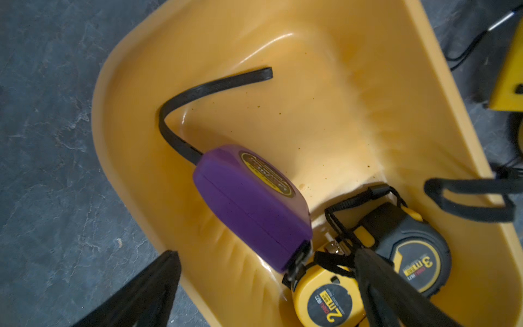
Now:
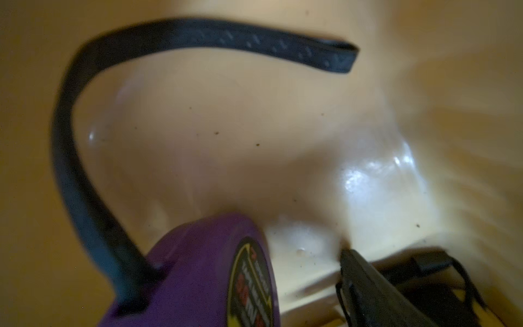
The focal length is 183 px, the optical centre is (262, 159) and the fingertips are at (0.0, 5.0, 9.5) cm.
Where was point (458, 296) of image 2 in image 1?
[393, 204]
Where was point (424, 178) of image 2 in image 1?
[366, 134]
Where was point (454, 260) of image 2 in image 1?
[391, 187]
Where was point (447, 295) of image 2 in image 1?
[388, 205]
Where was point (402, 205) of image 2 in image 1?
[357, 152]
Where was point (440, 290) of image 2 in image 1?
[385, 204]
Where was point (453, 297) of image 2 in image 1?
[391, 205]
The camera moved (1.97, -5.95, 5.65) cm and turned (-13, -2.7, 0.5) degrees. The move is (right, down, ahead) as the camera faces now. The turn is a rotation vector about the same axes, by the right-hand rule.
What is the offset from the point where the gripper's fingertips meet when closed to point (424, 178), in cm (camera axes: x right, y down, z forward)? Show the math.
Same point in image 1: (366, 134)
Lens distortion: small
With the camera's turn undone = (366, 134) rotated by (13, 2.7, -0.5) degrees = (384, 87)
Parallax in y = 87 − 178 = -91 px
Pixels from centre = 87 − 159 = -72 px
Depth = (focal length × move down − pixels from centre × move ahead) ÷ parallax = (183 × (-5.95) − (-72) × 5.65) ÷ (-91) = (-1088.85 − (-406.8)) ÷ (-91) = -682.05 ÷ (-91) = 7.5 cm
Right of the camera = (x − centre x) × depth ÷ focal length = (424 − 262) × 7.5 ÷ 183 = 6.6 cm
Down from the camera = (y − centre y) × depth ÷ focal length = (178 − 159) × 7.5 ÷ 183 = 0.8 cm
Offset = (right, down, depth) − fingertips = (6.6, 0.8, 7.5) − (0.0, 5.0, 9.5) = (6.6, -4.2, -2.0) cm
Between the fingers? no
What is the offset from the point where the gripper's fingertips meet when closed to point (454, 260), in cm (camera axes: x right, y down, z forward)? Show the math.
Same point in image 1: (391, 187)
Lens distortion: small
With the camera's turn undone = (391, 187) rotated by (13, 2.7, -0.5) degrees = (403, 144)
Parallax in y = 144 − 260 = -116 px
Pixels from centre = 144 − 159 = -15 px
Depth = (focal length × move down − pixels from centre × move ahead) ÷ parallax = (183 × (-5.95) − (-15) × 5.65) ÷ (-116) = (-1088.85 − (-84.75)) ÷ (-116) = -1004.1 ÷ (-116) = 8.7 cm
Right of the camera ≈ 9.2 cm
Down from the camera ≈ 4.5 cm
Offset = (right, down, depth) − fingertips = (9.2, 4.5, 8.7) − (0.0, 5.0, 9.5) = (9.2, -0.5, -0.8) cm
Between the fingers? no
